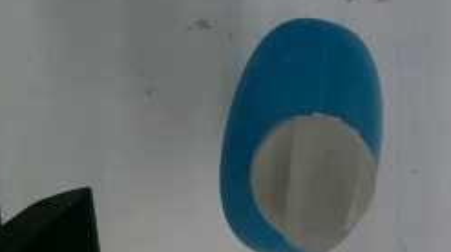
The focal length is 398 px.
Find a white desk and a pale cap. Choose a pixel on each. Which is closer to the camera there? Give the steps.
White desk: pixel (139, 50), depth ≈ 27.7 cm
Pale cap: pixel (313, 183), depth ≈ 10.1 cm
Comparison: 10.1 < 27.7
Closer: pale cap
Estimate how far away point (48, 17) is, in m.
0.273
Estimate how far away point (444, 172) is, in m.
0.294
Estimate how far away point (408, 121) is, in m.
0.288
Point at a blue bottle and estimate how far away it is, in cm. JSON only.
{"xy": [302, 116], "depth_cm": 10.5}
